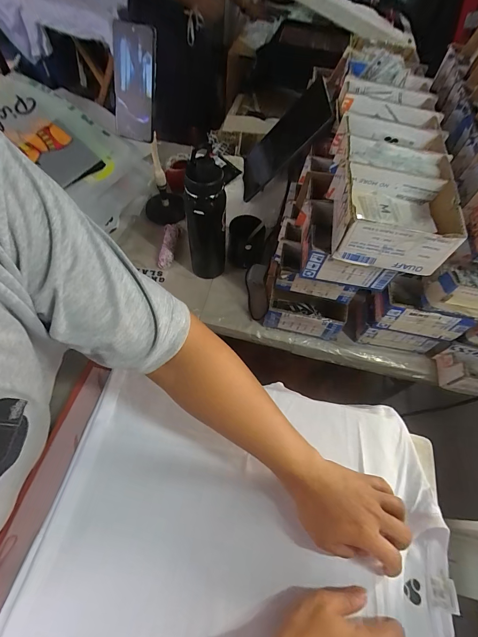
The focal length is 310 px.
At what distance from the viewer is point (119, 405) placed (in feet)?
1.449

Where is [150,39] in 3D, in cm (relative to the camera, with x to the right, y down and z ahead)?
(-14.7, -46.2, 51.4)

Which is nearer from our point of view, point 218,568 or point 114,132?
point 218,568

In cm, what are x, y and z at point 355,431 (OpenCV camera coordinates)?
(17.0, 16.5, 45.2)

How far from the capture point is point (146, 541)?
37.6 centimetres

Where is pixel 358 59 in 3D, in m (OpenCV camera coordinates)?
(0.254, -0.551, 0.659)

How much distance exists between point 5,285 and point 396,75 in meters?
0.798

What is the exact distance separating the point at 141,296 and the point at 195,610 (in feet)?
1.143

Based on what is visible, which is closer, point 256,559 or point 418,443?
point 256,559

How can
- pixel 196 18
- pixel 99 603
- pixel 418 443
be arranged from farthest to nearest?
pixel 196 18 → pixel 418 443 → pixel 99 603

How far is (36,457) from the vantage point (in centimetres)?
39.0

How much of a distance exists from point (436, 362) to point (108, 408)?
63.8cm

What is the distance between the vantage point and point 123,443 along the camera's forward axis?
42.0 cm

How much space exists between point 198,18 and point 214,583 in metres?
1.747

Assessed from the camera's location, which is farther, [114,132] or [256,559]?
[114,132]

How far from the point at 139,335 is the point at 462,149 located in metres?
0.654

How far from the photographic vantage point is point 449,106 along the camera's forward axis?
67.3 cm

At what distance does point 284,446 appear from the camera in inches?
13.67

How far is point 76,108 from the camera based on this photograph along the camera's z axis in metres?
0.719

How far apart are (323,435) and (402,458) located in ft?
0.382

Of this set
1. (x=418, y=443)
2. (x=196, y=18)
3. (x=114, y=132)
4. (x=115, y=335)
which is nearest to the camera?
(x=115, y=335)

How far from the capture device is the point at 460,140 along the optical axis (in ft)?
1.953

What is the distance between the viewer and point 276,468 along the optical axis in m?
0.352
